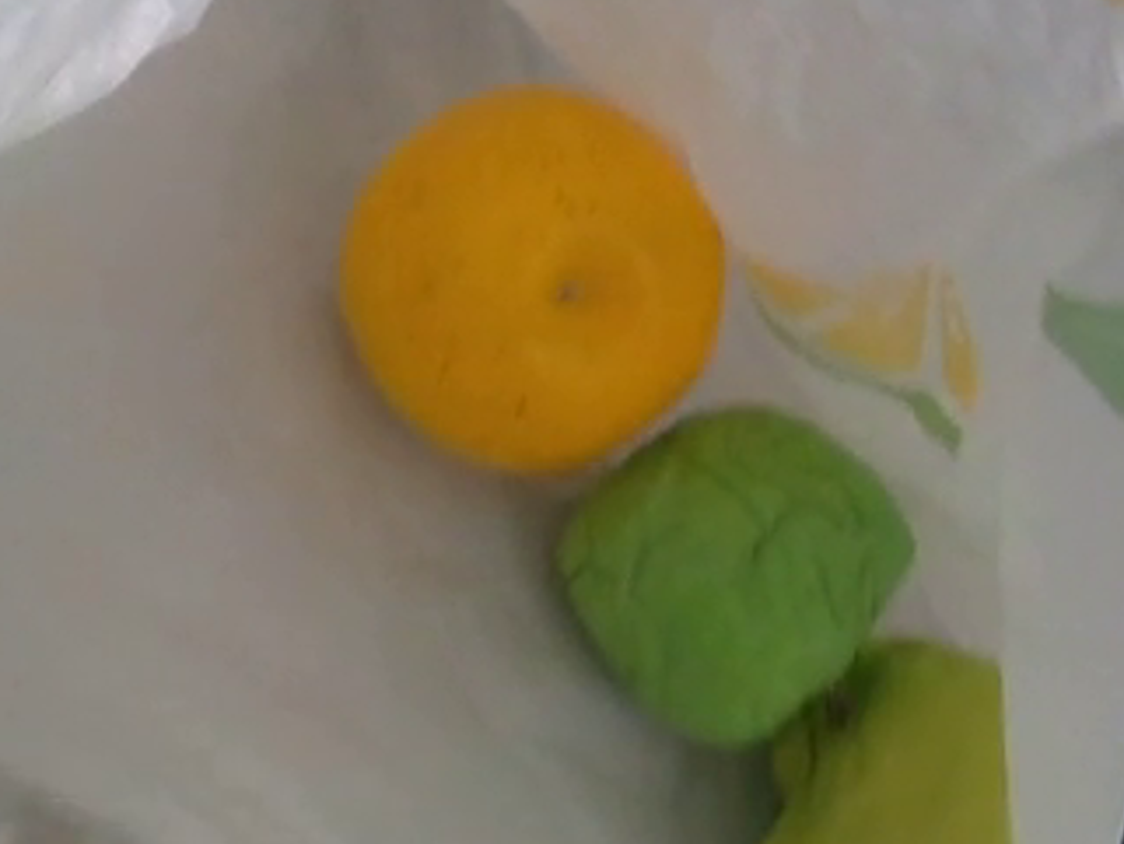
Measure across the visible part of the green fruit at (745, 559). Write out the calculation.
Real size ≈ 6.8 cm
Opposite edges: (609, 672), (860, 464)
Size in the image = √((860 − 609)² + (672 − 464)²) = 326 px
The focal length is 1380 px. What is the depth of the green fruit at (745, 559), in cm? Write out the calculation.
Depth = focal length × real size / size in the image = 1380 × 6.8 / 326 = 28.8 cm
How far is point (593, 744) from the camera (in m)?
0.296
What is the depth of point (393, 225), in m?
0.270
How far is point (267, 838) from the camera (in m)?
0.248
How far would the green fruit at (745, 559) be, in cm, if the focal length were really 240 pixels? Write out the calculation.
Depth = focal length × real size / size in the image = 240 × 6.8 / 326 = 5.0 cm
